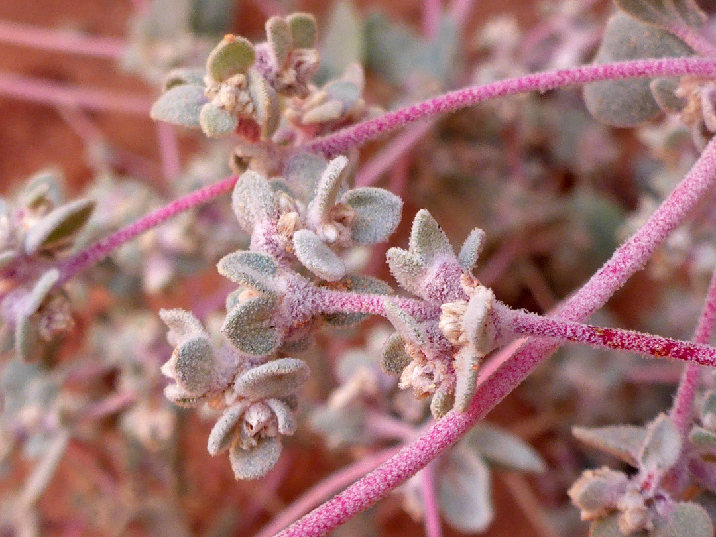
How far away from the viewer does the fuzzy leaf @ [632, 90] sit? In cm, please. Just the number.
11.9
